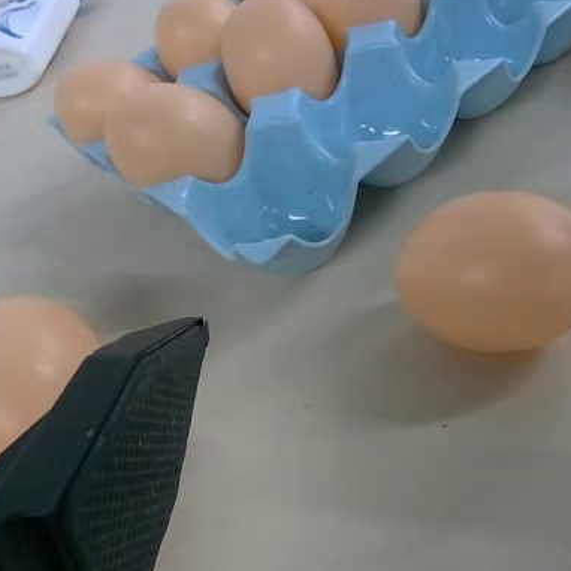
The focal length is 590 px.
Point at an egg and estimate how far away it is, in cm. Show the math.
Location: (277, 47)
Edge pixels: (223, 56), (329, 41)
Apparent size = sqrt((329 - 223)**2 + (56 - 41)**2) = 107 px
Physical size ~ 3.9 cm
Depth = focal length * physical size / apparent size = 590 * 3.9 / 107 = 21.5 cm
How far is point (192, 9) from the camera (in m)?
0.223
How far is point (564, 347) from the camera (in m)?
0.153
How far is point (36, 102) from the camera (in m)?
0.357
